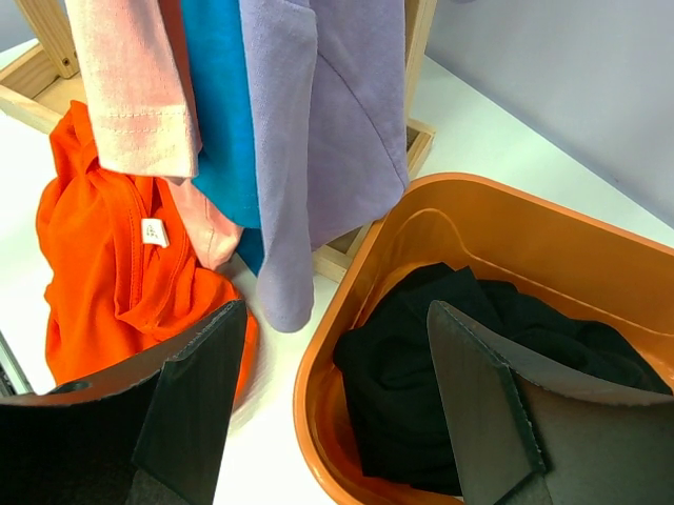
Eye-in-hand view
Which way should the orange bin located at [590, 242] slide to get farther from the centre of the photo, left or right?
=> right
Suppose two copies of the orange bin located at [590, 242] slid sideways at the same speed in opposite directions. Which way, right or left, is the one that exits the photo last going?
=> left
